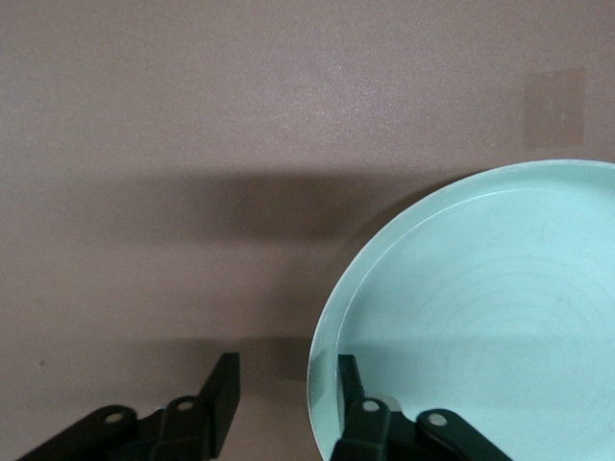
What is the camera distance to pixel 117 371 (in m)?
0.181

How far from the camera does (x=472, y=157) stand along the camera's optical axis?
0.154 metres

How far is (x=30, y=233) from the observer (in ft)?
0.550

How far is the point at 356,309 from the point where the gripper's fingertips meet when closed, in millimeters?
42

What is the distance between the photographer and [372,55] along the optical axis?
14.7cm

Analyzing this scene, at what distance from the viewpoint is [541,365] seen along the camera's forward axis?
0.170m

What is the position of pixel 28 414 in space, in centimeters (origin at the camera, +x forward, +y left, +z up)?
(18.8, 14.3, -9.1)

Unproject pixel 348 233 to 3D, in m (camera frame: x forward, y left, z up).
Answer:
(0.163, -0.017, 0.000)

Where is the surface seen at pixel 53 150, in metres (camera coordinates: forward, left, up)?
(0.159, 0.111, 0.036)

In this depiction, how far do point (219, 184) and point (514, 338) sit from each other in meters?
0.149

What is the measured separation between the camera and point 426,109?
151mm

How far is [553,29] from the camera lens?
14.3 centimetres

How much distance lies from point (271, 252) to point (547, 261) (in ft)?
0.393

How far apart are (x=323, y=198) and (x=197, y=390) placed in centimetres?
11.3

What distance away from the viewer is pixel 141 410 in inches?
7.29

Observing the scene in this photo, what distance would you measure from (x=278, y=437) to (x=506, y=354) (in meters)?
0.117

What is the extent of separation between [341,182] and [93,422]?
119mm

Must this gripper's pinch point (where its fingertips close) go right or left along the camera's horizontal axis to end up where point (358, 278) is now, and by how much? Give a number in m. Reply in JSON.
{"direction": "right", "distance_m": 0.031}

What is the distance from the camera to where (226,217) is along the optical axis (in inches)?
6.43

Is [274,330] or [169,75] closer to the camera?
[169,75]

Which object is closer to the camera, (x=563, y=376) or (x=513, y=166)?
(x=513, y=166)

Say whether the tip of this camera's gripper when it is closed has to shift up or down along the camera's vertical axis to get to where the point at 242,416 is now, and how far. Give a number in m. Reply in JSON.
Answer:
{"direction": "down", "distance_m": 0.028}

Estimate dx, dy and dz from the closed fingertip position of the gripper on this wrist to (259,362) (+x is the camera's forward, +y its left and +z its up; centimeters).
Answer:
(1.3, 1.4, 0.1)

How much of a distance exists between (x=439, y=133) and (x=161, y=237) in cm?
12.8
